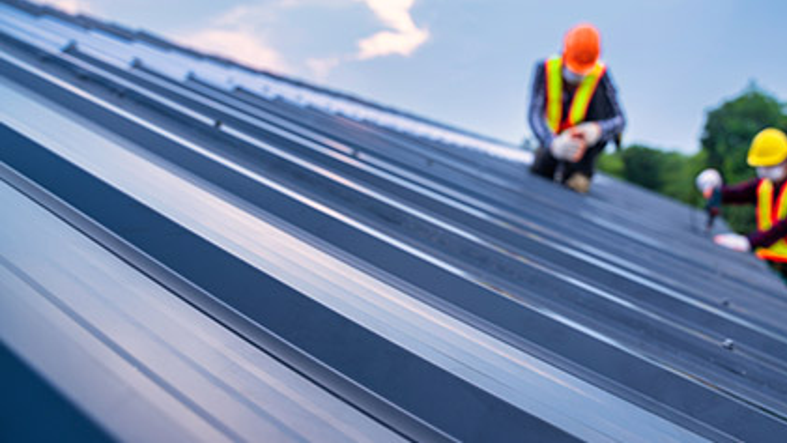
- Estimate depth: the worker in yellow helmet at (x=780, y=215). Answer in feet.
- About 12.0 feet.
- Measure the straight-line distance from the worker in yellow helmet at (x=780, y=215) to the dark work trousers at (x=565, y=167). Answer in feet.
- approx 4.2 feet
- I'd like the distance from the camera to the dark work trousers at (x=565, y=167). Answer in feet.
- I'd say 11.6 feet.
